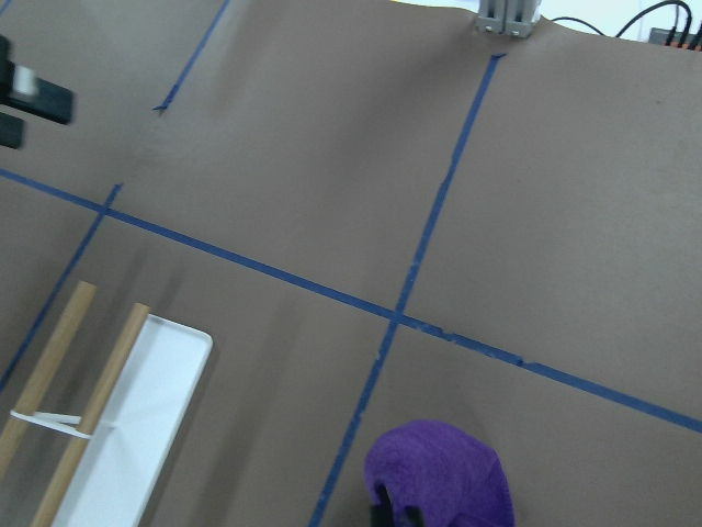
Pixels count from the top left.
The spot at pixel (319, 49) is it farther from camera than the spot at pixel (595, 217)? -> yep
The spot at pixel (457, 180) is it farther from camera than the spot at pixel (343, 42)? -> nope
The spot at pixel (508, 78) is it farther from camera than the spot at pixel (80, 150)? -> nope
